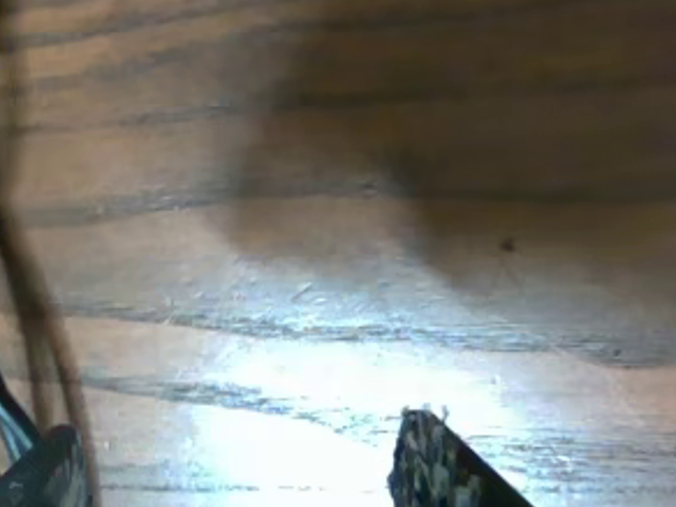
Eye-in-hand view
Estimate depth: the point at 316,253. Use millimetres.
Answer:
127 millimetres
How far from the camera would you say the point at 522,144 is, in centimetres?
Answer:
11.8 centimetres
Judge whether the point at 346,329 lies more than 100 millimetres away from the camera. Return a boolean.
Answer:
true
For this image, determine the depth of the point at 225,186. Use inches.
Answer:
5.0 inches
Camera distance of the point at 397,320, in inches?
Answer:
5.1 inches
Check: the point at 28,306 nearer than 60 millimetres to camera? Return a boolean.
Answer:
false
